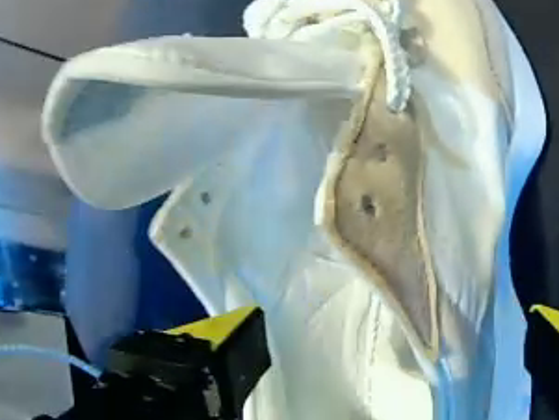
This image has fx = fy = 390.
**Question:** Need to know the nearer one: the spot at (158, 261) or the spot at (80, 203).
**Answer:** the spot at (158, 261)

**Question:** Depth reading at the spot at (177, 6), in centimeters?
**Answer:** 46.4 cm

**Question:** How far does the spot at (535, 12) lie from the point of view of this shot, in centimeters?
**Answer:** 14.1 cm

